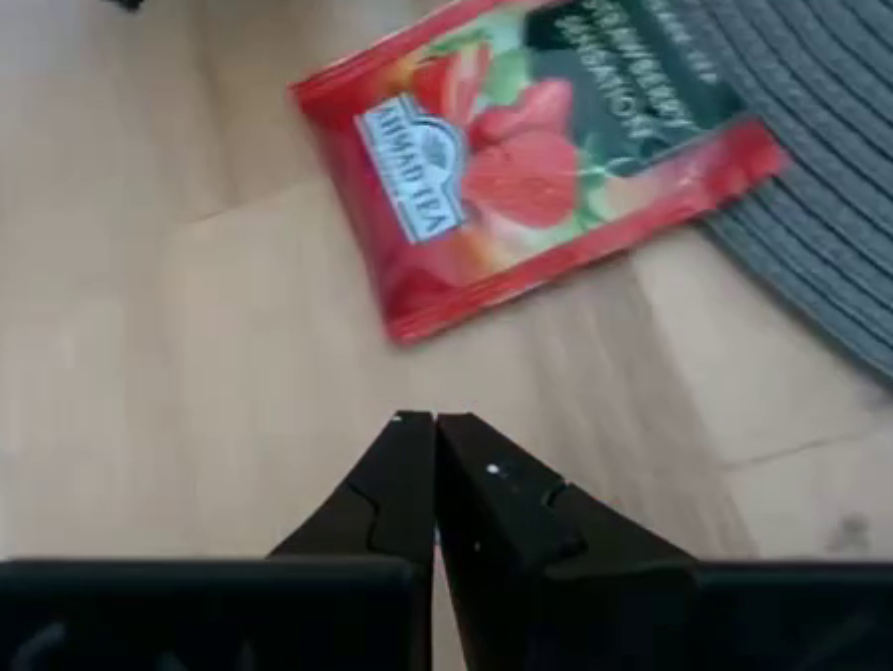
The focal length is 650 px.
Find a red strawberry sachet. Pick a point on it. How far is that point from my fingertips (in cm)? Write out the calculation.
Where the fingertips would meet: pixel (429, 428), depth: about 10.9 cm
Red strawberry sachet: pixel (535, 130), depth: about 13.3 cm
Forward = object depth - fingertip depth = 13.3 - 10.9 = 2.4 cm
Right of the fingertips: about 2.4 cm
Down from the fingertips: about -5.7 cm
Total distance = sqrt(forward^2 + right^2 + down^2) = sqrt(2.4^2 + 2.4^2 + (-5.7)^2) = 6.6 cm
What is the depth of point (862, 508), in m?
0.10
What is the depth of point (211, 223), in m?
0.15
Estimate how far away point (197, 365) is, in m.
0.14
